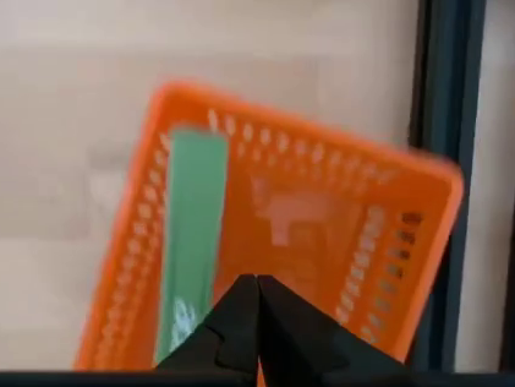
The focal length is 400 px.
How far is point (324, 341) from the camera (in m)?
0.07
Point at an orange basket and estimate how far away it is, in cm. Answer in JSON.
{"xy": [343, 202], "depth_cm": 18.8}
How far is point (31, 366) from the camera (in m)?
0.20
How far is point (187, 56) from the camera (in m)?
0.19
